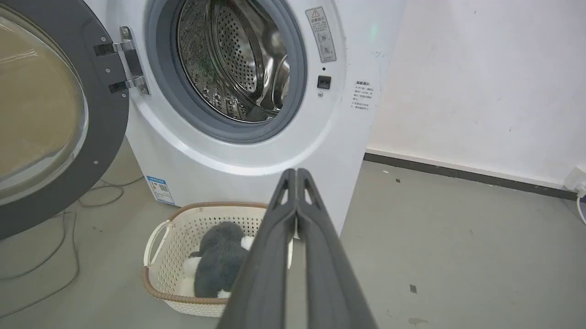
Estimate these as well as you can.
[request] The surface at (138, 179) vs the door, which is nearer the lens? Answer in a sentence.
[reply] The door is the nearer one.
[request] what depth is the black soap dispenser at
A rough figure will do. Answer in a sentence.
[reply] I don't see a black soap dispenser.
